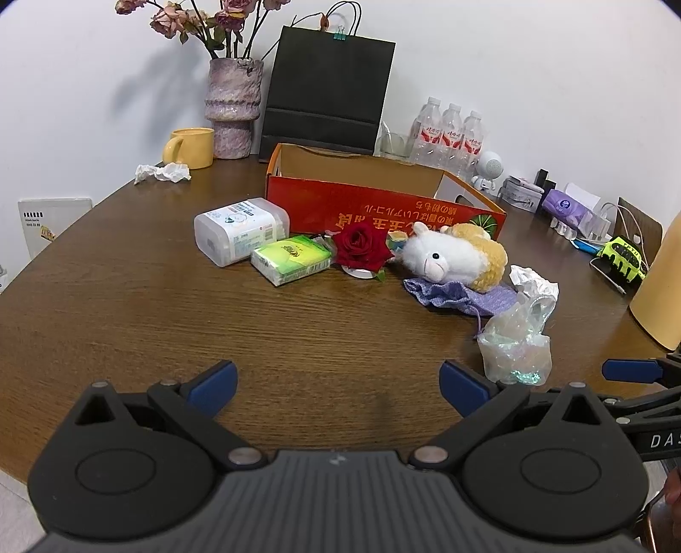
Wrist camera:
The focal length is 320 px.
Estimate the camera's range to the surface at column 84, row 139. [millimeters] Digits only.
Answer: 651
Distance of the surface at column 179, row 136 from the lens in millimeters? Digits only.
Answer: 518
Which has the larger distance to the camera, the surface at column 425, row 62 or the surface at column 267, row 286?
Answer: surface at column 425, row 62
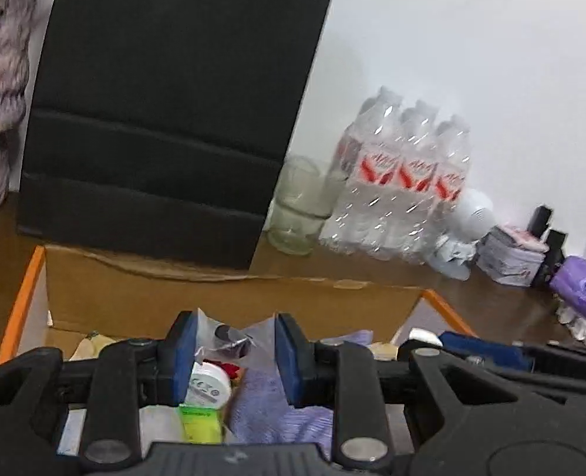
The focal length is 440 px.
Estimate the camera's range to the surface at column 334, row 331. [millimeters] Digits only.
Answer: 382
Distance of the surface at column 399, row 102 from the lens in millimeters? Digits only.
Answer: 535
Which has the larger distance to the camera, the surface at column 508, row 199 or the surface at column 244, row 229?
Answer: surface at column 508, row 199
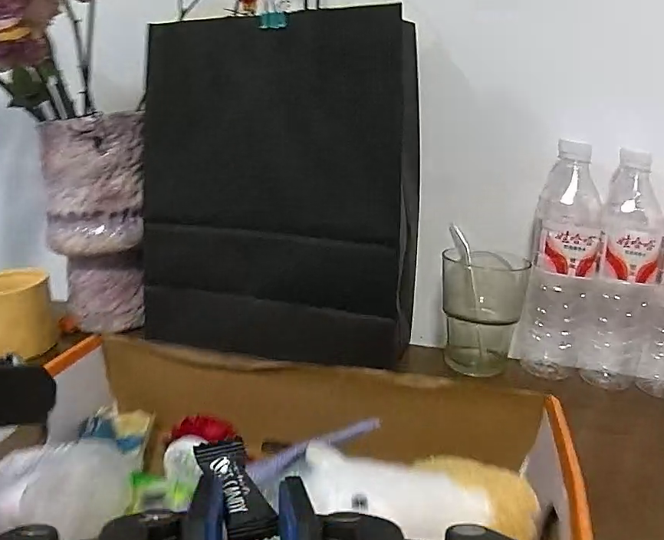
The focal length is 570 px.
Estimate the camera's range to the surface at column 520, row 2. [millimeters] Digits only.
Answer: 499
Distance of the surface at column 626, row 347 from the lens in millimeters? Digits only.
Answer: 505
Which has the larger distance to the camera, the surface at column 643, row 395 or the surface at column 130, row 70?
Answer: surface at column 130, row 70
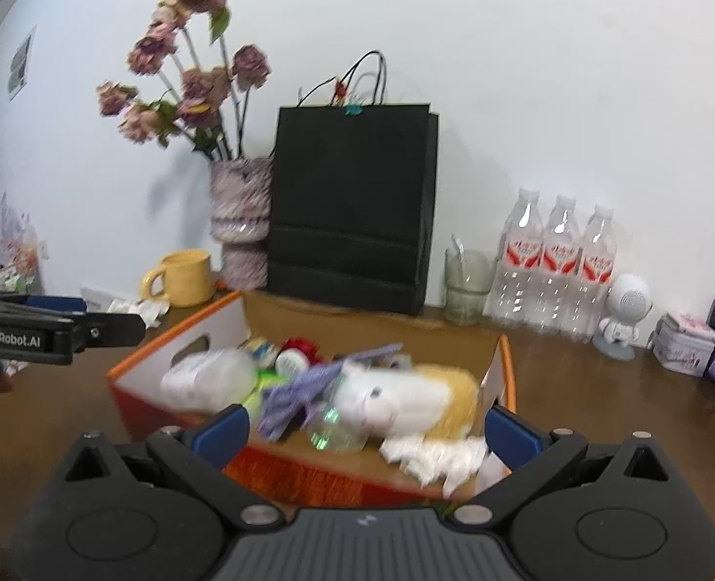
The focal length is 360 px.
Estimate the camera's range to the surface at column 71, row 433. [millimeters] Digits only.
Answer: 271
Distance of the surface at column 186, row 81 from the lens in millimeters? Digits only.
Answer: 435
Which has the larger distance to the camera, the surface at column 559, row 218 or the surface at column 538, row 486?
Answer: surface at column 559, row 218
